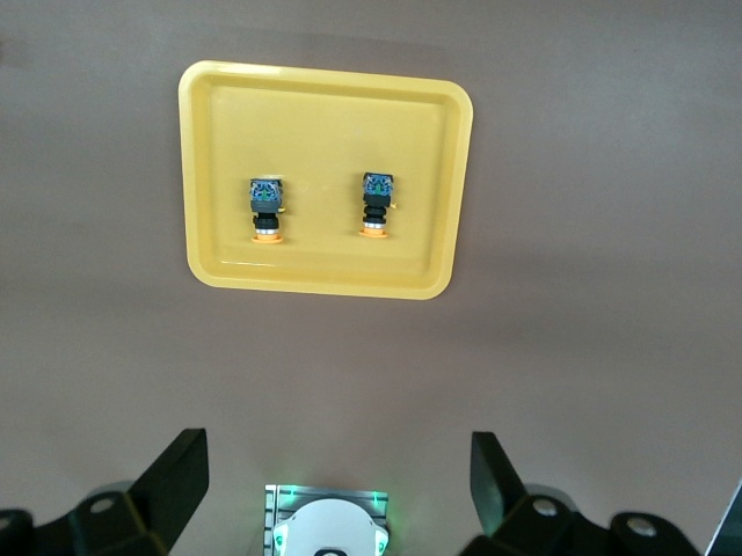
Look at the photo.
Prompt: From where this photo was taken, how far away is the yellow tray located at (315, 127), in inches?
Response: 21.3 inches.

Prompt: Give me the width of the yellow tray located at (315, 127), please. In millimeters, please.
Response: 333 millimeters wide.

